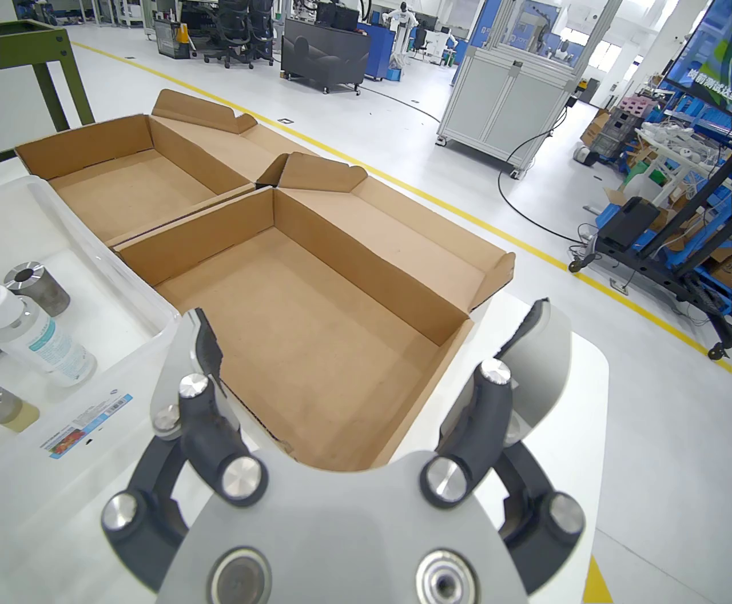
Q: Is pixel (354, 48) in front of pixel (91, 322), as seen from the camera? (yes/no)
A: no
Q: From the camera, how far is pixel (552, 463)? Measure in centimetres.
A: Depth: 29.2cm.
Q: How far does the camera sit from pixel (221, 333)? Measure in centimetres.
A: Roughly 30.8cm from the viewpoint.
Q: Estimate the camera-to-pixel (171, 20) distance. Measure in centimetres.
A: Around 304.3cm.
